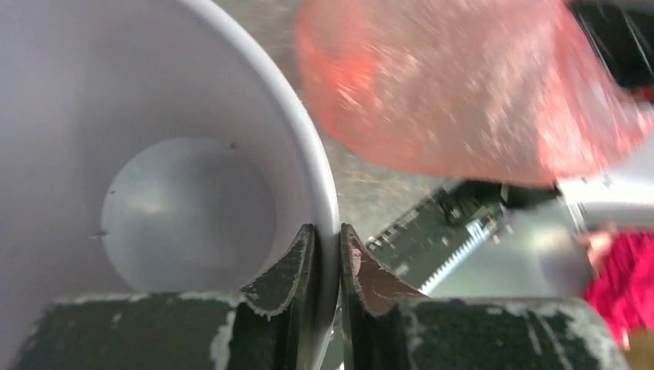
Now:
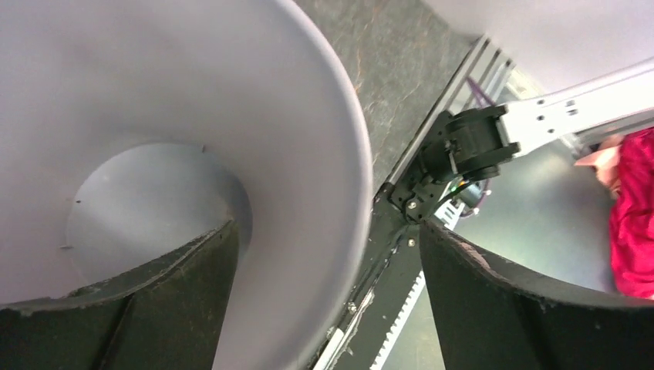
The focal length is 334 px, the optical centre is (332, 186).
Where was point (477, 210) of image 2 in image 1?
[497, 240]
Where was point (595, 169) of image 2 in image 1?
[588, 247]
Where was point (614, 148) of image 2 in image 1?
[609, 237]
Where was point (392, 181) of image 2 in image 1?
[446, 189]
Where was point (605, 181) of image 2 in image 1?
[593, 261]
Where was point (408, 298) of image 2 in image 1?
[428, 281]
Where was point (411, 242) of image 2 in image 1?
[444, 239]
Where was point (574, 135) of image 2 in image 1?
[581, 212]
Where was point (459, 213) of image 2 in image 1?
[483, 235]
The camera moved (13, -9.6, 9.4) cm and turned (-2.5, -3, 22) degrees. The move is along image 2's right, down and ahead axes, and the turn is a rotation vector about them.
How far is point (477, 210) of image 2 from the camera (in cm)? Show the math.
Same point in image 1: (497, 240)
Lens distortion: small
Without the rotation = (497, 240) rotated by (2.5, 3, -22) degrees = (524, 156)
Shift in y = 156 - 210 = -54 px
Pixels from centre = 156 - 186 = -30 px
Depth = (focal length × move down - pixels from centre × move ahead) / shift = (334 × (-9.6) - (-30) × 9.4) / (-54) = (-3206.4 - (-282)) / (-54) = -2924.4 / (-54) = 54.2 cm
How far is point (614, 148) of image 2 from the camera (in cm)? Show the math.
Same point in image 1: (609, 237)
Lens distortion: small
Without the rotation = (609, 237) rotated by (2.5, 3, -22) degrees = (636, 109)
Shift in y = 109 - 148 = -39 px
Pixels from centre = 109 - 186 = -77 px
Depth = (focal length × move down - pixels from centre × move ahead) / shift = (334 × (-9.6) - (-77) × 9.4) / (-39) = (-3206.4 - (-723.8)) / (-39) = -2482.6 / (-39) = 63.7 cm
